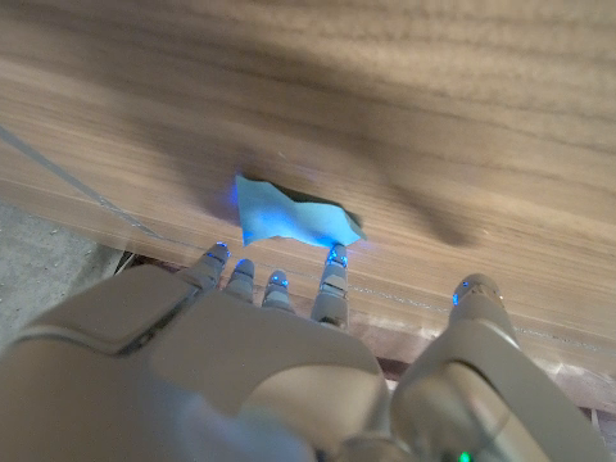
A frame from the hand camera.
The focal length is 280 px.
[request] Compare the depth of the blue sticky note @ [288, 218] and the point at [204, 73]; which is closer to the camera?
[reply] The point at [204, 73].
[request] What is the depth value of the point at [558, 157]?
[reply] 8.2 centimeters.
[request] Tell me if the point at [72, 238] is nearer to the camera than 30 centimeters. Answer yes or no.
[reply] No.
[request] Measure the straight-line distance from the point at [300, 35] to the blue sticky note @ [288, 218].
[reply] 9.9 centimeters.
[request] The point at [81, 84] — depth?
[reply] 10.7 centimeters.
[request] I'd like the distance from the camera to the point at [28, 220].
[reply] 45.1 centimeters.
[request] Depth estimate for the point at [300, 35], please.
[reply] 6.9 centimeters.
